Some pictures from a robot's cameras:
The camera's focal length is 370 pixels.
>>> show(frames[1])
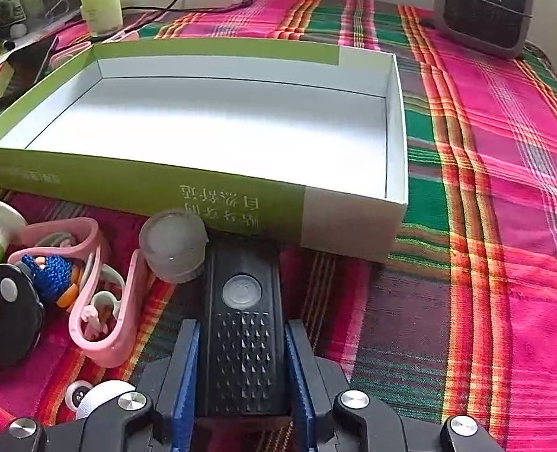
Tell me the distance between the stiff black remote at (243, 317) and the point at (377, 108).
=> 17.8 cm
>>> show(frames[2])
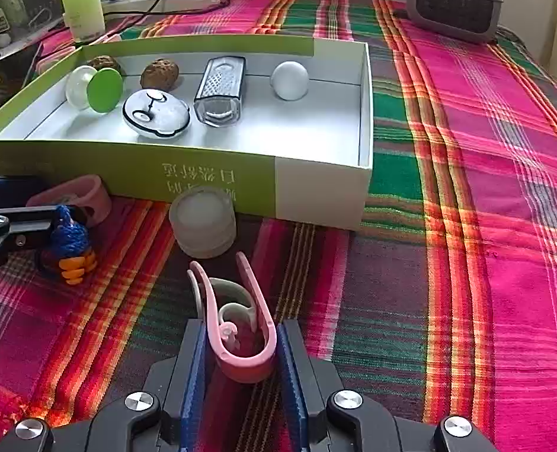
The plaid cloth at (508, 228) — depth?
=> 16.2 cm
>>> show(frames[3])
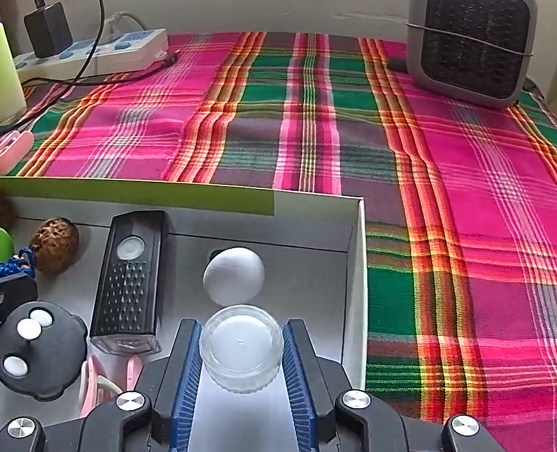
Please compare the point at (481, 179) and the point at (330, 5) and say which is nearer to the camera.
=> the point at (481, 179)
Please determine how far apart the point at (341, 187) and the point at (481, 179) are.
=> 10.2 cm
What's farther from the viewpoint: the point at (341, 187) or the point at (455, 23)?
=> the point at (455, 23)
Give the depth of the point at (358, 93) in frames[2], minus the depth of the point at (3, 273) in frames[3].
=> 10.5 cm
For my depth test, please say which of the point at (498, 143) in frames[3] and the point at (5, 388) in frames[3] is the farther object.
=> the point at (498, 143) in frames[3]
